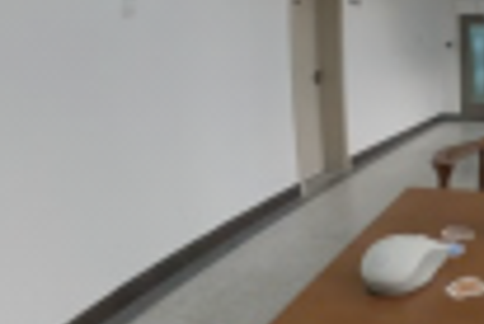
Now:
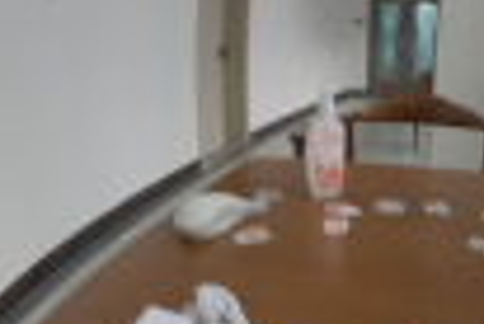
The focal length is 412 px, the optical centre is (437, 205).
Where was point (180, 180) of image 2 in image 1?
[282, 204]
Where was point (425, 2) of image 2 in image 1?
out of view
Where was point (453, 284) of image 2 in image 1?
out of view
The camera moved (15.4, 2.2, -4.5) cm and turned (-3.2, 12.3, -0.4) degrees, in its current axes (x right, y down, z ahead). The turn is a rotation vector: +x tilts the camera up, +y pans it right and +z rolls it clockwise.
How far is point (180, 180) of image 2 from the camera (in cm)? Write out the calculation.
Match in image 1: (282, 204)
Lens distortion: too large to triangulate
Depth by eye ≈ 262.1 cm
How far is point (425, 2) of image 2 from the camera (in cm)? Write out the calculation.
Match in image 1: out of view, so can't triangulate
Depth by eye ≈ 679.0 cm
